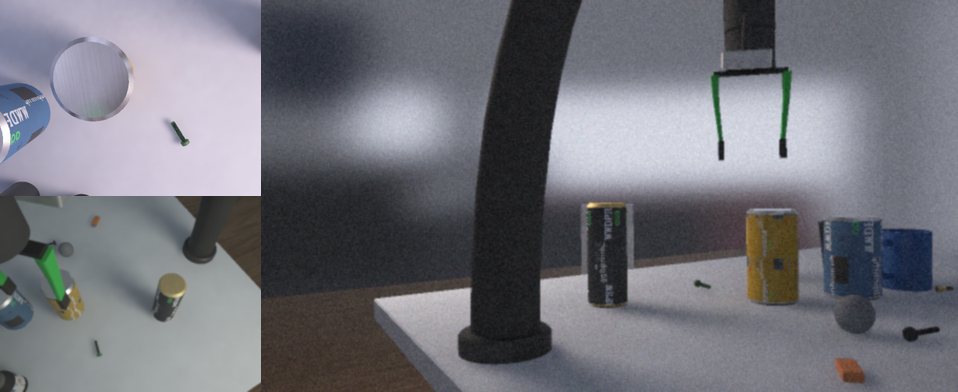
1. is the camera less than 0.7 m away from the bolt at x=180, y=135
1. Yes 2. No
1
2. Using depth, how far is the bolt at x=180, y=135 from the can at x=92, y=79?
1. 0.275 m 2. 0.167 m 3. 0.453 m 4. 0.101 m
2
3. Distance of the can at x=92, y=79 from the lens?
1. 0.128 m 2. 0.182 m
2
4. Find the depth of pixel x=116, y=88.
1. 0.044 m 2. 0.114 m 3. 0.183 m 4. 0.071 m
3
5. the depth at pixel x=242, y=96?
1. 0.305 m 2. 0.539 m
1
6. Is pixel x=132, y=150 in front of pixel x=70, y=49, as seen from the camera?
1. Yes 2. No
2
7. How far back from the lens is pixel x=174, y=95?
1. 0.306 m 2. 0.169 m
1
